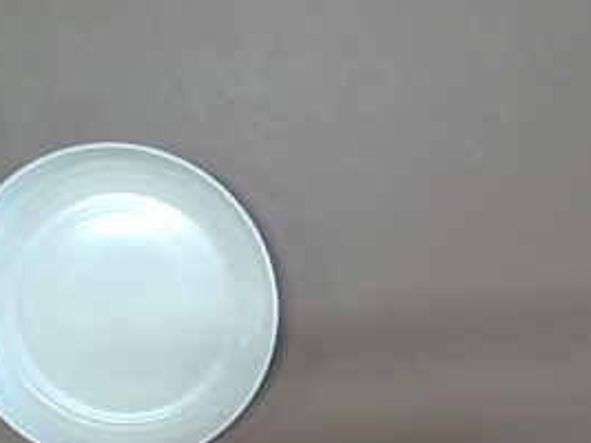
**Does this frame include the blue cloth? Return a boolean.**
false

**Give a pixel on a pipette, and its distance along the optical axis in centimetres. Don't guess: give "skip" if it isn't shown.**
skip

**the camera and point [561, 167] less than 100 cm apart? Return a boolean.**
true

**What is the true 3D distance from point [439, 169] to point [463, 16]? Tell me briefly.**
The distance of point [439, 169] from point [463, 16] is about 9.2 cm.

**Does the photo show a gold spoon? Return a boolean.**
false

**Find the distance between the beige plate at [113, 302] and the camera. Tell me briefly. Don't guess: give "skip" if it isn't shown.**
From where the picture was taken, the beige plate at [113, 302] is about 54.0 cm away.

